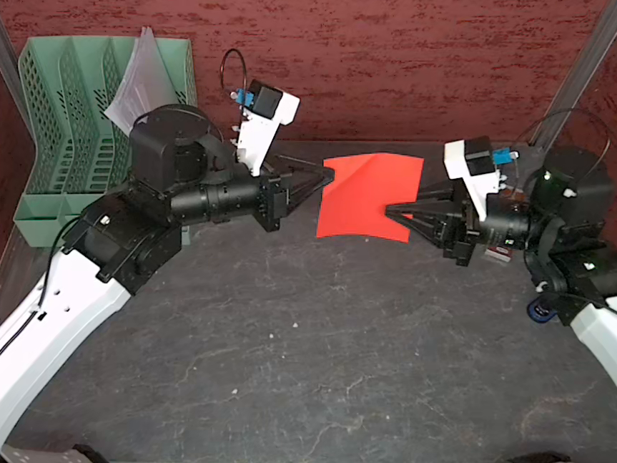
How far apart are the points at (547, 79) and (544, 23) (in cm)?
15.2
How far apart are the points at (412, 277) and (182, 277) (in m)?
0.449
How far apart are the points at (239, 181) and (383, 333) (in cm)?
54.1
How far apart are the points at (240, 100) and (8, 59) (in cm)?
75.9
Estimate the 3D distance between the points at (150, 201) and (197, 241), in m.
0.578
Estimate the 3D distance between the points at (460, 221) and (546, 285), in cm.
11.5
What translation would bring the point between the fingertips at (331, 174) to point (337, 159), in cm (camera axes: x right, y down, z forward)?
0.6, -1.7, -0.8
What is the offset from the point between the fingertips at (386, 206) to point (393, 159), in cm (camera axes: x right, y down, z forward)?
0.2, -5.6, -2.8
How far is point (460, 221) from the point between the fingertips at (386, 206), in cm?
8.6
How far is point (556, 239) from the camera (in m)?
0.539
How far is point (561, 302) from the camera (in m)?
0.525
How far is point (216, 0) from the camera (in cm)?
98.5
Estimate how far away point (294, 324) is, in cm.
94.4
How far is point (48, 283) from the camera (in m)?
0.443
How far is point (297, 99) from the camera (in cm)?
53.1
